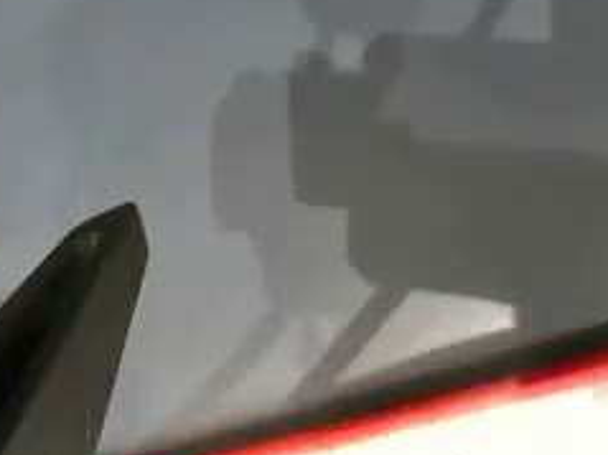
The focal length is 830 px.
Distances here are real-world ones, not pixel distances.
- The spot at 446,296 from the spot at 441,169, distance?
- 0.029 metres
- Depth reading at the spot at 540,359?
- 0.184 metres
- Measured from the camera, is the spot at 441,169 farther than the spot at 16,171? (Y/N)
- N
- If you measured straight from the spot at 16,171 to the spot at 507,283 with a ruler, what would you get?
- 0.128 metres
- Please estimate how far the spot at 365,285 lies from the spot at 230,169.
- 0.043 metres
- I want to know how far the spot at 230,169 is from the camera.
- 0.204 metres
- What's the camera depth reading for the spot at 446,296?
- 0.187 metres
